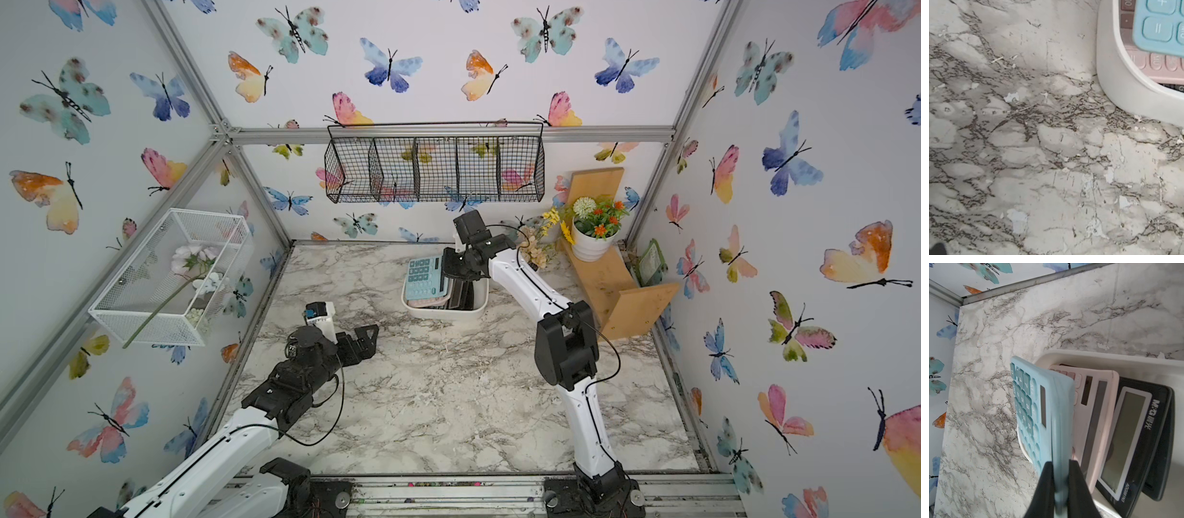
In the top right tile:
**Question:** The surface at (1035, 76) from the surface at (945, 90), distance?
**Answer:** 7.4 cm

**Question:** the depth at the surface at (1106, 121)?
**Answer:** 31.2 cm

**Question:** dist the surface at (1059, 243) to the surface at (1106, 121)?
**Answer:** 10.5 cm

**Question:** The surface at (1166, 7) from the surface at (1060, 85), distance?
**Answer:** 11.6 cm

**Question:** Work out how far the surface at (1166, 7) is from the camera's viewpoint.
**Answer:** 23.2 cm

**Question:** Give the depth of the surface at (1060, 85) relative to the camera.
**Answer:** 31.0 cm

**Question:** From where this photo was taken, how far away is the surface at (1059, 243)?
**Answer:** 26.2 cm

**Question:** What depth would a depth sensor at the camera report for the surface at (945, 90)?
**Answer:** 27.4 cm

